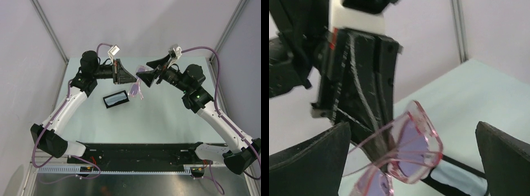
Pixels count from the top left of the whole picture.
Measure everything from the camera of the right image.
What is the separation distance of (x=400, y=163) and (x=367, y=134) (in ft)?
0.168

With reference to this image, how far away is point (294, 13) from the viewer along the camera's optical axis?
0.261 meters

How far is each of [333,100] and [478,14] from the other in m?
0.694

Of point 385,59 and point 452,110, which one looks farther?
point 452,110

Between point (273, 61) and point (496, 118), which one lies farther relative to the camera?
point (496, 118)

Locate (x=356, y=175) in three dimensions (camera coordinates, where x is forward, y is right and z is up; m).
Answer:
(0.668, -0.129, -0.235)

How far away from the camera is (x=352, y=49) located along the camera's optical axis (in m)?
0.202

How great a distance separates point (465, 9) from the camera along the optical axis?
2.629ft

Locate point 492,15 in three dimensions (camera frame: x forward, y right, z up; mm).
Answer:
(696, 305, 270)

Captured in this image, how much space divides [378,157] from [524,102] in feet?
2.070

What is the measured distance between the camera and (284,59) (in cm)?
28.6

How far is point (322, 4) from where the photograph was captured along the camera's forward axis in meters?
0.262

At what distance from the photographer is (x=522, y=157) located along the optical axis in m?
0.083

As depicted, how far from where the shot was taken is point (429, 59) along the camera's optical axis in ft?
2.952

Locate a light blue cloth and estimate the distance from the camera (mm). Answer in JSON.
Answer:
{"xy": [459, 179], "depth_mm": 542}

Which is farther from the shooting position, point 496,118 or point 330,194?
point 496,118

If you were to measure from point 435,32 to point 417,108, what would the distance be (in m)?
0.762

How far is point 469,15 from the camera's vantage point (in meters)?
0.799

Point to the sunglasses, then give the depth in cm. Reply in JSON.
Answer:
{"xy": [411, 153], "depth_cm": 15.4}
